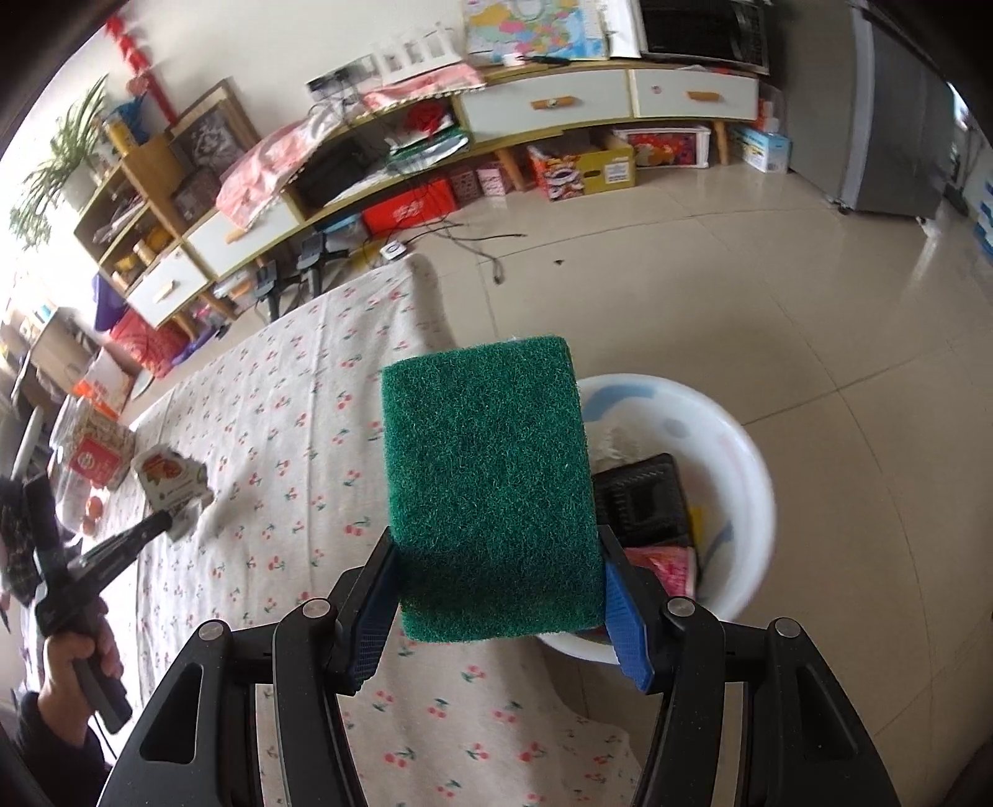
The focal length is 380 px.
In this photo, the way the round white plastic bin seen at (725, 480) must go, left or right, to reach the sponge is left.
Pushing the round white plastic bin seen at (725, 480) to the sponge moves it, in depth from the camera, closer
